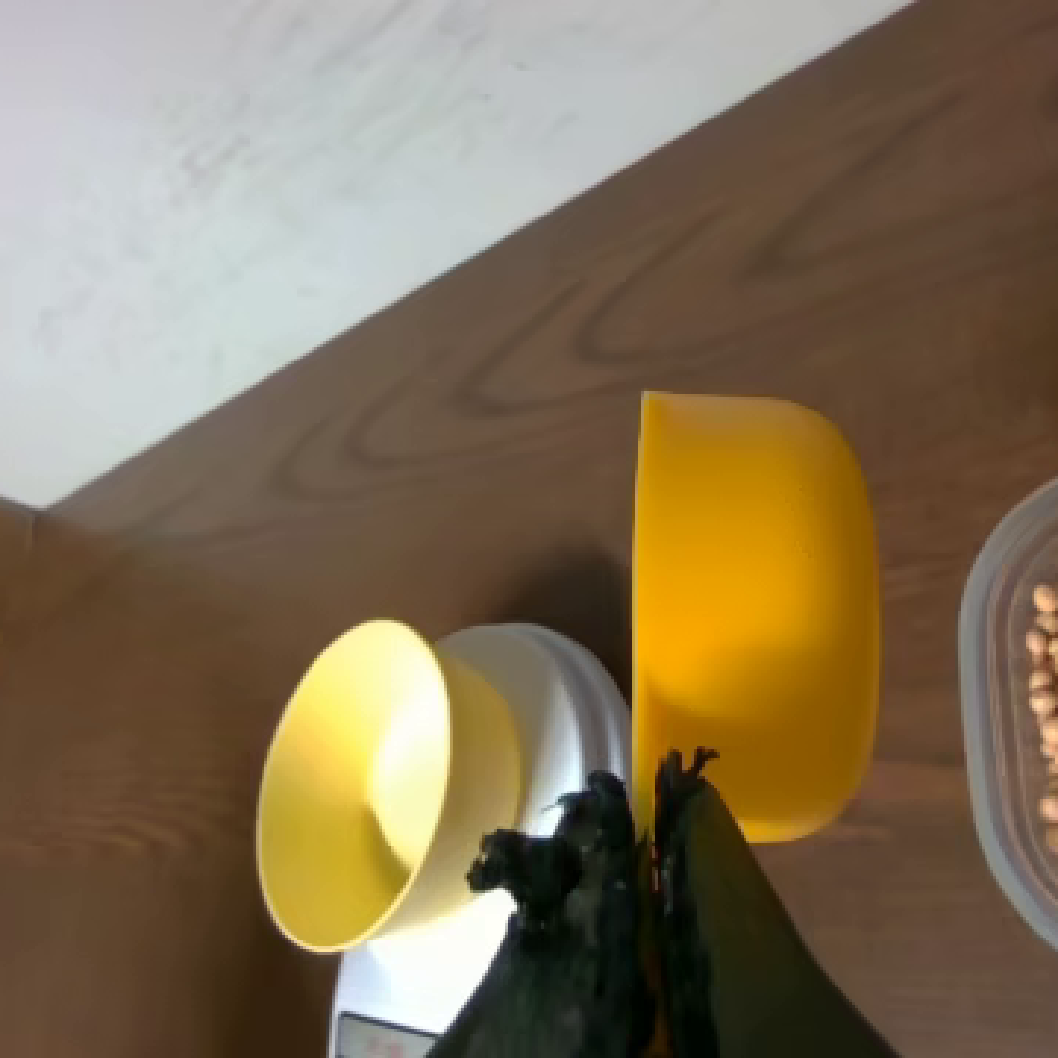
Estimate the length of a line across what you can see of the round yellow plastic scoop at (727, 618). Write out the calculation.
Real span ≈ 3.0 cm
Endpoints: (636, 618), (877, 618)
Span in the image = 877 - 636 = 241 px
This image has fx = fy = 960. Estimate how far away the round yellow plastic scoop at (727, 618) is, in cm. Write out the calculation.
Distance = focal length × real span / span in the image = 960 × 3.0 / 241 = 12.0 cm
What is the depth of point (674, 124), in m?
0.48
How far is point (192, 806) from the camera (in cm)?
58.3
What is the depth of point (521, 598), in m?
0.45
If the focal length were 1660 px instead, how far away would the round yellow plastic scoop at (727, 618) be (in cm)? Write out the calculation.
Distance = focal length × real span / span in the image = 1660 × 3.0 / 241 = 20.7 cm
